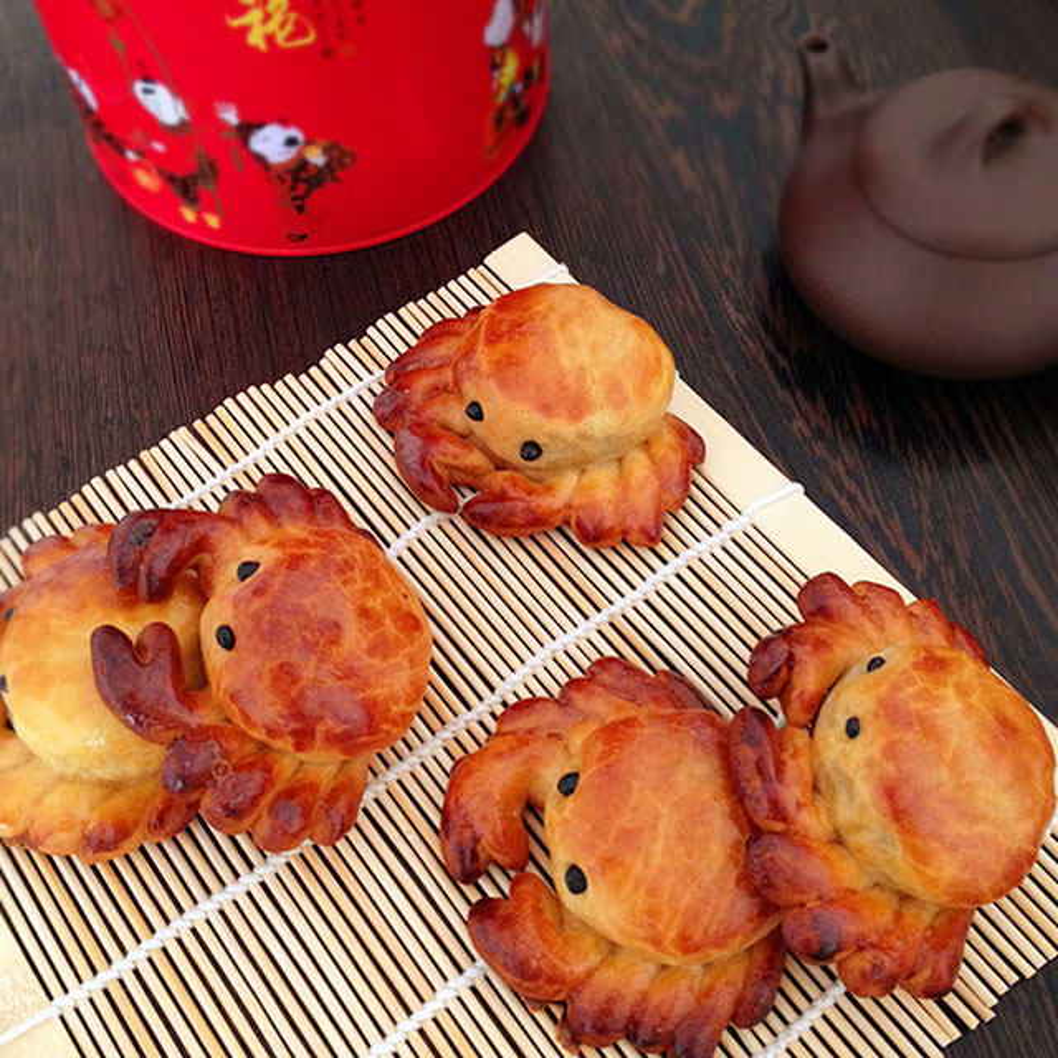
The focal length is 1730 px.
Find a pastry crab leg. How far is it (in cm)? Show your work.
Position in the image: (496, 802)
Edge pixels: (452, 875), (538, 736)
Size in the image = sqrt((538 - 452)^2 + (875 - 736)^2) = 163 px
Real size: about 4.0 cm
Depth = focal length * real size / size in the image = 1730 * 4.0 / 163 = 42.5 cm
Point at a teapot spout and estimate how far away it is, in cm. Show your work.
Position in the image: (825, 80)
Edge pixels: (819, 33), (829, 119)
Size in the image = sqrt((829 - 819)^2 + (119 - 33)^2) = 87 px
Real size: about 2.6 cm
Depth = focal length * real size / size in the image = 1730 * 2.6 / 87 = 51.7 cm
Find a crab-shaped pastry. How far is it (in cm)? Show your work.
Position in the image: (886, 786)
Edge pixels: (863, 584), (913, 994)
Size in the image = sqrt((913 - 863)^2 + (994 - 584)^2) = 413 px
Real size: about 9.3 cm
Depth = focal length * real size / size in the image = 1730 * 9.3 / 413 = 39.0 cm
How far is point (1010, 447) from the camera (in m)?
0.520
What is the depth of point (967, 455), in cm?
51.8
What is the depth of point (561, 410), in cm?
45.6
